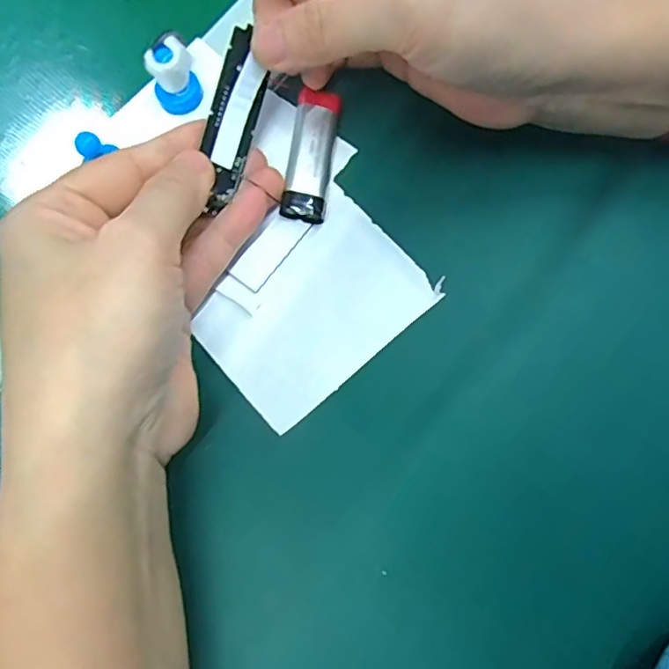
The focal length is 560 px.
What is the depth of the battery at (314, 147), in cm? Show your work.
Endpoints: (322, 91), (300, 220)
Physical size ~ 5.1 cm
Apparent size = sqrt((322 - 300)**2 + (220 - 91)**2) = 131 px
Depth = focal length * physical size / apparent size = 560 * 5.1 / 131 = 21.8 cm
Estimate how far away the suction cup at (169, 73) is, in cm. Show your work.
Endpoints: (161, 34), (191, 112)
Physical size ~ 3.3 cm
Apparent size = sqrt((191 - 161)**2 + (112 - 34)**2) = 84 px
Depth = focal length * physical size / apparent size = 560 * 3.3 / 84 = 22.0 cm
